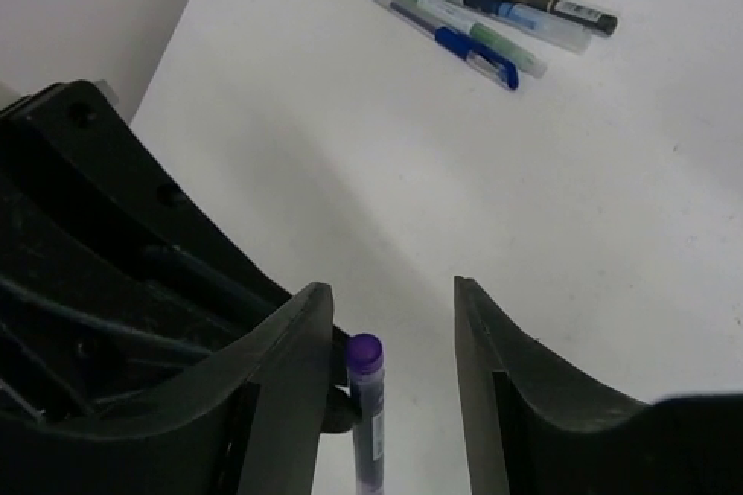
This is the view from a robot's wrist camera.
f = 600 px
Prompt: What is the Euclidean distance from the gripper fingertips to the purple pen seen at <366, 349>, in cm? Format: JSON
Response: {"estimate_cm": 1.7}

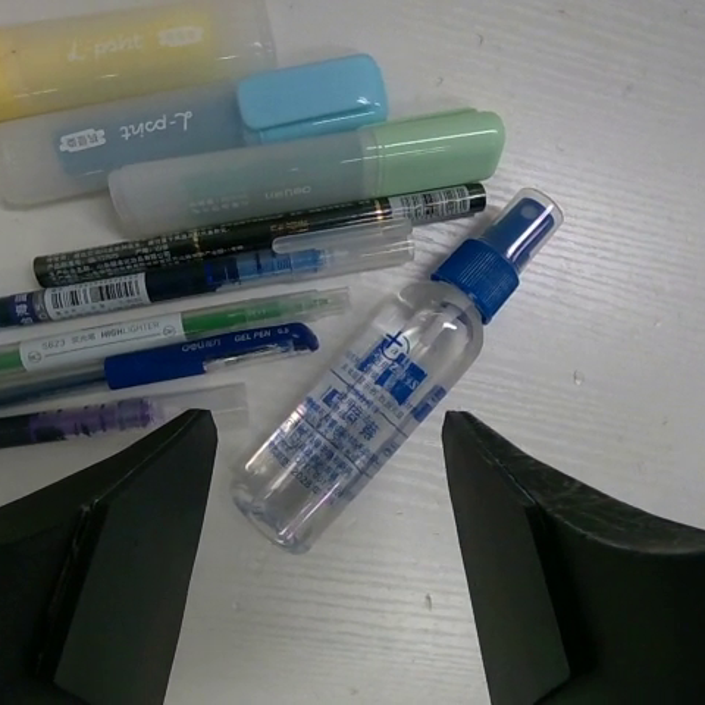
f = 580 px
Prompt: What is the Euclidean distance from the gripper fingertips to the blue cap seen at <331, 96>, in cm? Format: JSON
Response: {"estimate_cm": 9.5}

